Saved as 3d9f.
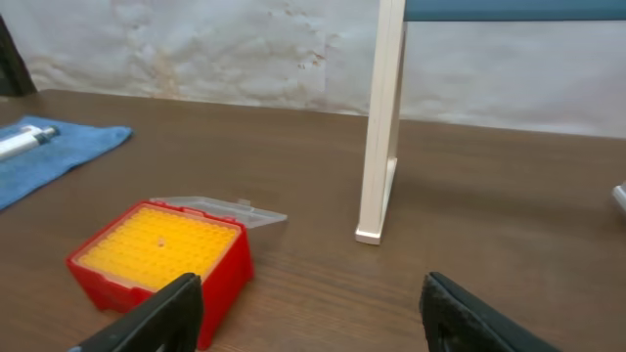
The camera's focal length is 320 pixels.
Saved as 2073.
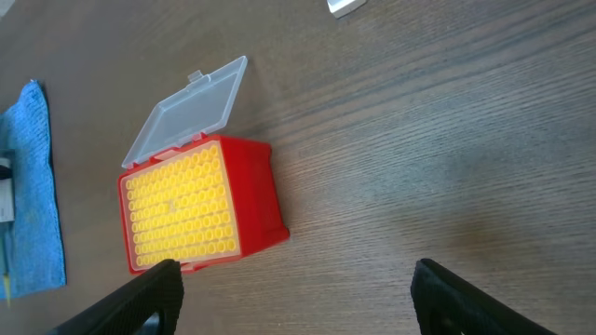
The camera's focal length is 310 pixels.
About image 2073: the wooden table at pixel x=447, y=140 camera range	19.0 centimeters
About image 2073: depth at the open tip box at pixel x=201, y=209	21.3 centimeters
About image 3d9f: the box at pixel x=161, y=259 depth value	25.4 centimeters
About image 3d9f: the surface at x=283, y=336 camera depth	25.5 centimeters
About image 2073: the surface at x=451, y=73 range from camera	19.0 centimeters
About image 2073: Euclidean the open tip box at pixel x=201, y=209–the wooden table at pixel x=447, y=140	16.9 centimeters
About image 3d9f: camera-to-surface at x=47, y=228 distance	38.0 centimeters
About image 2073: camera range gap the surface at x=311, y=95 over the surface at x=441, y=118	4.6 centimeters
